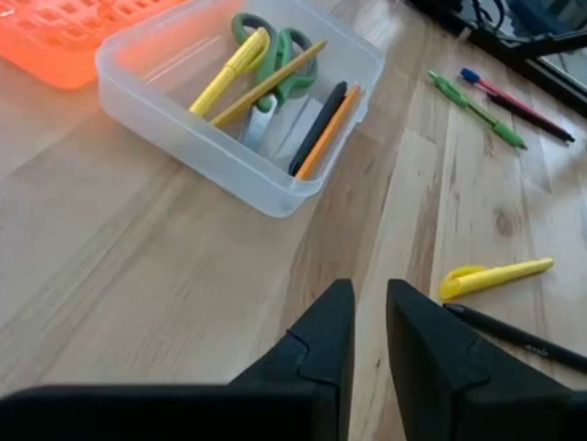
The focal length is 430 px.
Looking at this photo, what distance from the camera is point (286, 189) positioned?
0.229 m

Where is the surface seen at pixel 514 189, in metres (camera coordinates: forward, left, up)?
(0.398, -0.214, 0.030)

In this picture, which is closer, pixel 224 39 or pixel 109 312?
pixel 109 312

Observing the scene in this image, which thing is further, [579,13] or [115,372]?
[579,13]

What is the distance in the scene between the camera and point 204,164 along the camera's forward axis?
240 mm

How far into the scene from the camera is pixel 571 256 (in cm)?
36.5

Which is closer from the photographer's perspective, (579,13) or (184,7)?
(184,7)

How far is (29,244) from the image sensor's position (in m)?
0.191

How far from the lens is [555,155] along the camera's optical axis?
50.0 centimetres

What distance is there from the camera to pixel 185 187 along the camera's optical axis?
0.799 feet

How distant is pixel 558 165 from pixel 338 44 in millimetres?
309

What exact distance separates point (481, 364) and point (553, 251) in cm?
35.7

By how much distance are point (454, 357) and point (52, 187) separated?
205 mm

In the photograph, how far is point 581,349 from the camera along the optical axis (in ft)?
0.944

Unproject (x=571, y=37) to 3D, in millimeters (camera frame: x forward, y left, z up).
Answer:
(600, -411, 271)

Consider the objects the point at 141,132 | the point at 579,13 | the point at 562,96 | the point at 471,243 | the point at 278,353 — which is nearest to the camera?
the point at 278,353

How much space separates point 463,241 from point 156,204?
0.216 metres

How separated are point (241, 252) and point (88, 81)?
0.129m

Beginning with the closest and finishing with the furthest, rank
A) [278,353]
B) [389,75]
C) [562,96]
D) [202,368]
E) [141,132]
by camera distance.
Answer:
[278,353], [202,368], [141,132], [389,75], [562,96]

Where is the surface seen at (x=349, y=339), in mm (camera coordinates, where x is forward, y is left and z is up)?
(75, -10, -21)

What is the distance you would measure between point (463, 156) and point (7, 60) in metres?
0.350

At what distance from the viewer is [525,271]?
30.9 centimetres

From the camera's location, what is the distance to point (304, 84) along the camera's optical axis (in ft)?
1.128
